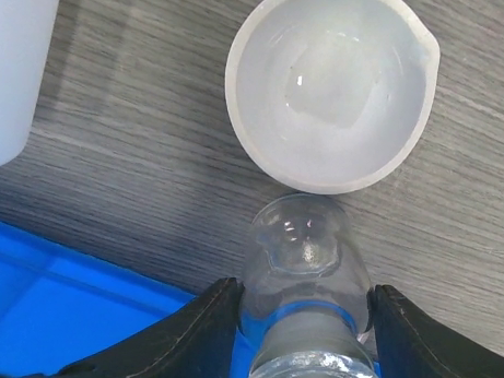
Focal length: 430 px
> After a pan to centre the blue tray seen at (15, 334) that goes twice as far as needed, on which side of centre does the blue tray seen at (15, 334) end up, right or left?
right
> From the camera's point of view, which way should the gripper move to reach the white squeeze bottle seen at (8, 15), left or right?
left
